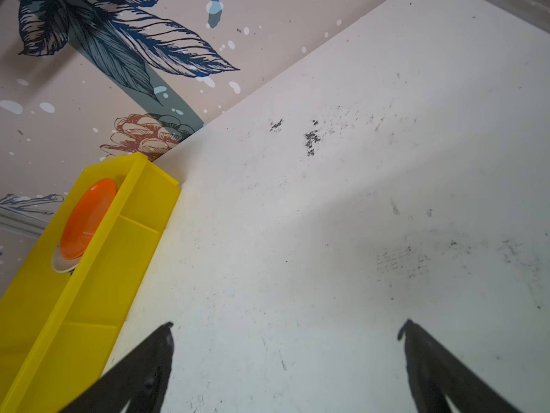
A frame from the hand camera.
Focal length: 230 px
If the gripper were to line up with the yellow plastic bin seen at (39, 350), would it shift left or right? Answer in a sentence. With the gripper as reference, the yellow plastic bin seen at (39, 350) sits to the left.
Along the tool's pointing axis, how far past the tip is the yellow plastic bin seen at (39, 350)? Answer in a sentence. Looking down the gripper's axis, the fingertips are behind the yellow plastic bin seen at (39, 350) by 4.6 in.
